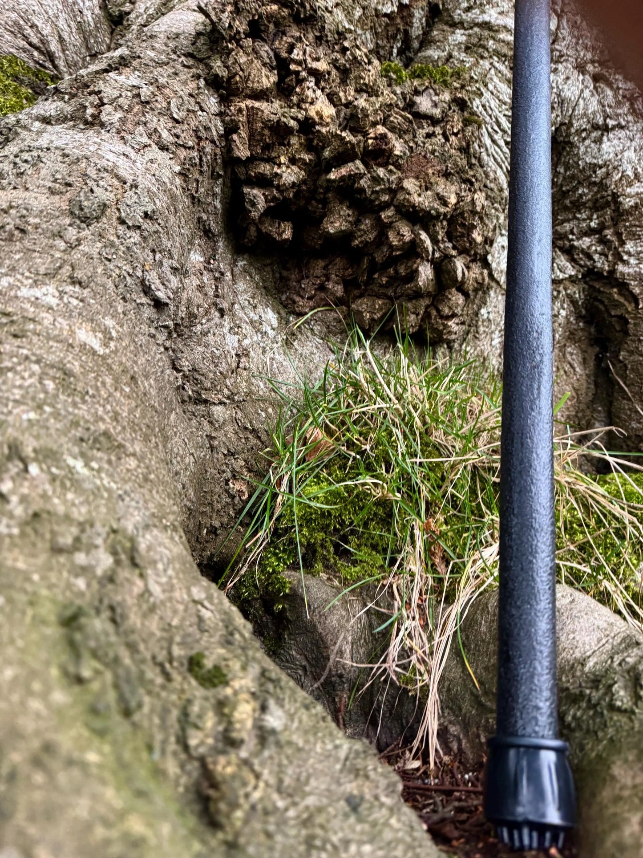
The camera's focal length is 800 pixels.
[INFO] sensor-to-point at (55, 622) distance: 29.8 centimetres
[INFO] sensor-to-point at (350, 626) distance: 48.6 centimetres
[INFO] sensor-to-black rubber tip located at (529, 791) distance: 32.8 centimetres
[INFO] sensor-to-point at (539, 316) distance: 43.1 centimetres
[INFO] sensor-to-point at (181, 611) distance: 33.5 centimetres
